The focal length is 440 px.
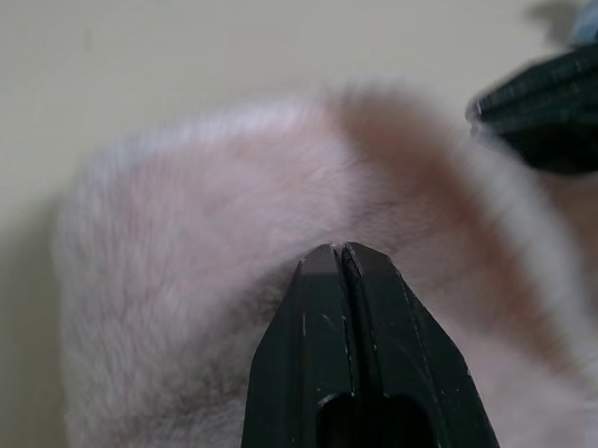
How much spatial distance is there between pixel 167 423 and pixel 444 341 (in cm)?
4.7

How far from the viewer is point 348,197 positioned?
0.363 ft

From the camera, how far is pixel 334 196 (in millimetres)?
110

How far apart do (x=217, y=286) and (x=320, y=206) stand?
0.034 metres

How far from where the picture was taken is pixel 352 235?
10.4 cm

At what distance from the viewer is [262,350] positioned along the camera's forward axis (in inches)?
2.62

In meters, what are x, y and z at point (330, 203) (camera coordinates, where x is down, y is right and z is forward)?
(-0.005, 0.008, 0.109)

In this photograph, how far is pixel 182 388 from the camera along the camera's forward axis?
76 millimetres

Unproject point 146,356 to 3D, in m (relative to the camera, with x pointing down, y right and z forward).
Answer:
(0.023, -0.026, 0.077)

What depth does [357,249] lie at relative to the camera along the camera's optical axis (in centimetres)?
8.5

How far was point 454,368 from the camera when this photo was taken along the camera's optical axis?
6.3cm

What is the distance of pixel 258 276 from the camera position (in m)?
0.091

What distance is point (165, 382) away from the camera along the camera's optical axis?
0.076 metres

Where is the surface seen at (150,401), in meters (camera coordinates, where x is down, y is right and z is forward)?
(0.030, -0.025, 0.074)
